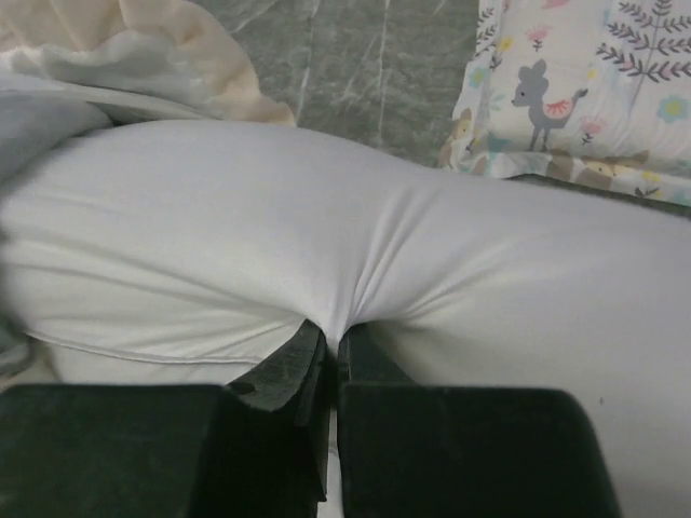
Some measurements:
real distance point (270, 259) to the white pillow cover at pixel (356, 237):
3.2 centimeters
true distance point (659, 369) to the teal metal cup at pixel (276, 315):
not in this picture
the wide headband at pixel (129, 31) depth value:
wide headband not found
